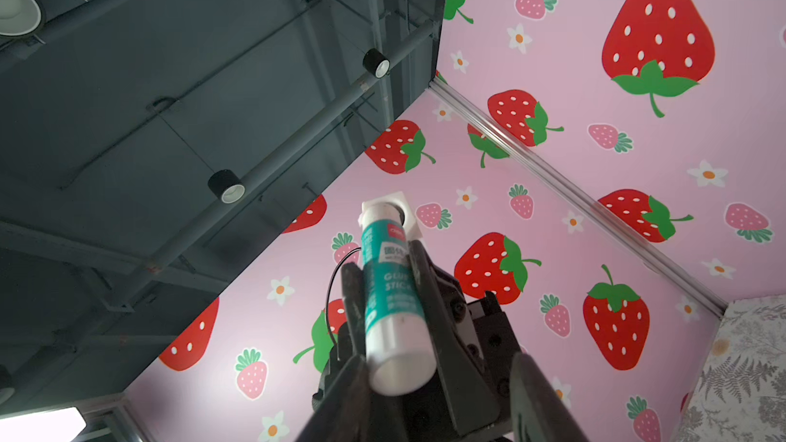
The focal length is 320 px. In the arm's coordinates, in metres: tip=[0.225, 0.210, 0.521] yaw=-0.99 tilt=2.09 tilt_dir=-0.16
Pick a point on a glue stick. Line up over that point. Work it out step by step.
Glue stick: pixel (400, 350)
Going straight down, the gripper lands at: (440, 376)
Gap right in the picture ≈ -0.002 m
Gap up in the picture ≈ -0.006 m, after correcting for the viewing angle (in raw pixels, the point is above the landing spot)
Picture right, in the arm's axes = (cos(yaw), sin(yaw)) = (cos(-0.99), sin(-0.99)) = (0.549, -0.836)
Picture up, in the arm's axes = (-sin(yaw), cos(yaw)) = (0.836, 0.549)
Move = gap right × picture right + gap up × picture up = -0.002 × (0.549, -0.836) + (-0.006) × (0.836, 0.549) = (-0.006, -0.002) m
Goal = tip + move = (0.225, 0.210) + (-0.006, -0.002) = (0.219, 0.208) m
Distance to move = √((-0.006)² + (-0.002)²) = 0.006 m
Lined up before moving (within 0.02 m)? 0.006 < 0.02, so yes
